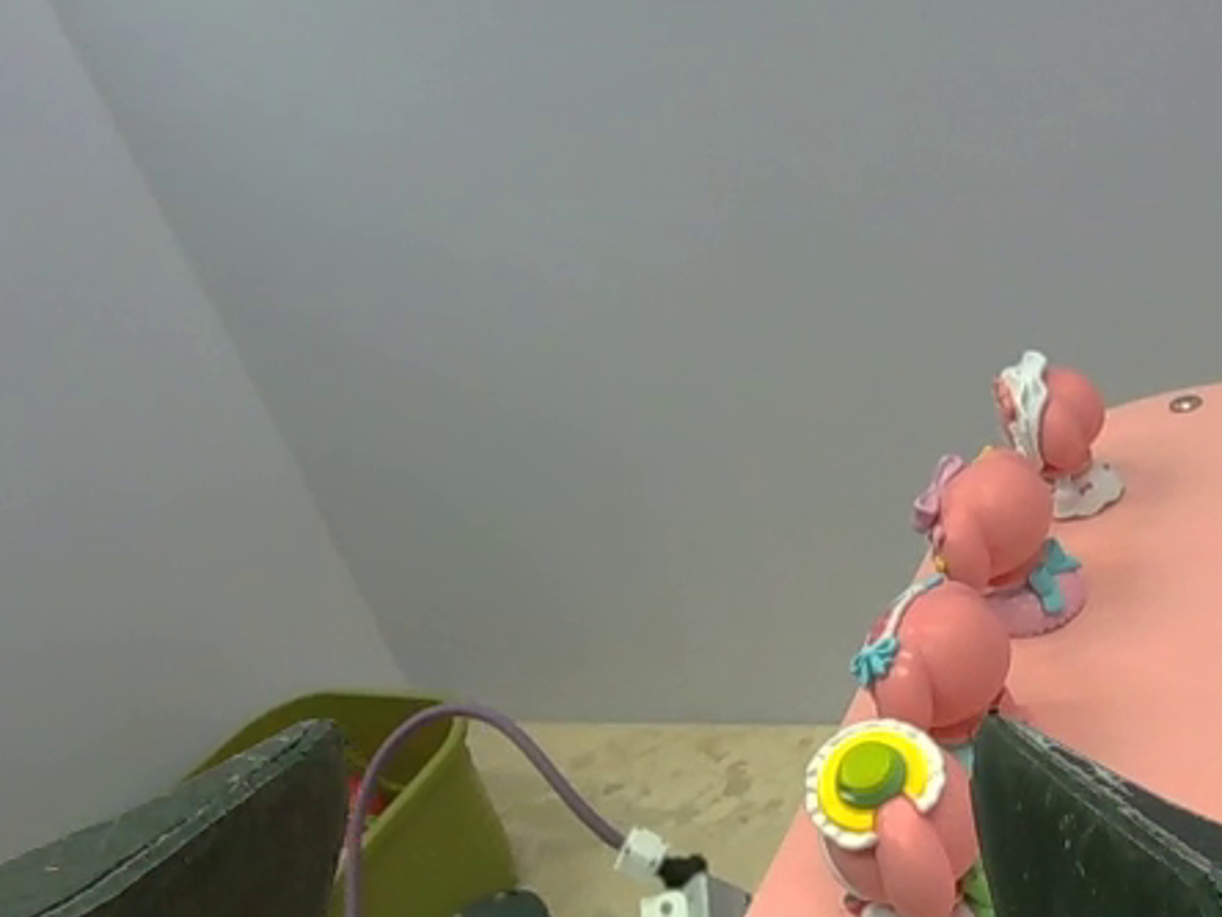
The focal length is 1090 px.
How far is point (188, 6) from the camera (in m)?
0.841
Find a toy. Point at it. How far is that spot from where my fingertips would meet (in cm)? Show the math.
Where the fingertips would meet: at (653, 742), depth ≈ 14.9 cm
Toy: at (1047, 403), depth ≈ 39.0 cm
Forward = object depth - fingertip depth = 39.0 - 14.9 = 24.1 cm
Right of the fingertips ≈ 14.0 cm
Down from the fingertips ≈ -9.3 cm
Straight-line distance = √(forward² + right² + down²) = √(24.1² + 14.0² + (-9.3)²) = 29.4 cm
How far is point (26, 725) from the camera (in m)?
0.860
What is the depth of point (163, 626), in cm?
96.9
